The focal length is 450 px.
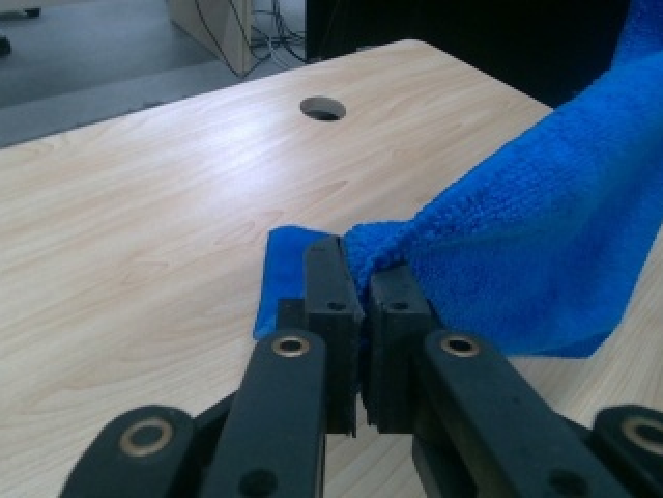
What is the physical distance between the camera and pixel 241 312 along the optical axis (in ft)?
0.944

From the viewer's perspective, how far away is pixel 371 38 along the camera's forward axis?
150.4 centimetres

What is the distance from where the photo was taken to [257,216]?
34.9 centimetres

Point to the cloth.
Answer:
(548,239)

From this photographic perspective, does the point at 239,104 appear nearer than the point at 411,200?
No

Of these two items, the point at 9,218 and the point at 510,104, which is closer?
the point at 9,218

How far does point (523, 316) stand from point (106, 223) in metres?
0.280

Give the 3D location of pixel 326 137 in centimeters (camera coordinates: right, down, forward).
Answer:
(-0.6, -10.8, 43.8)

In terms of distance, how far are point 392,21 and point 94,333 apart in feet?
4.864

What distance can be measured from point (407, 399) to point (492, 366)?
0.019 m

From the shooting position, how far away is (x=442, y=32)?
1.349m

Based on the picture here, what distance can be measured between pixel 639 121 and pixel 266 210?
251 mm

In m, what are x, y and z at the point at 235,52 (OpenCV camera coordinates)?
(-0.353, -0.714, 1.615)

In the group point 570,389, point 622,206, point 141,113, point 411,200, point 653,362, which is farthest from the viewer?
point 141,113

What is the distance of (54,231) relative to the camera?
0.307m

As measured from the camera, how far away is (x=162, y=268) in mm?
300

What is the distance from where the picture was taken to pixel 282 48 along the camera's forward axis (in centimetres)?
179.7

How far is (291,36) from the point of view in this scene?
184.9 centimetres
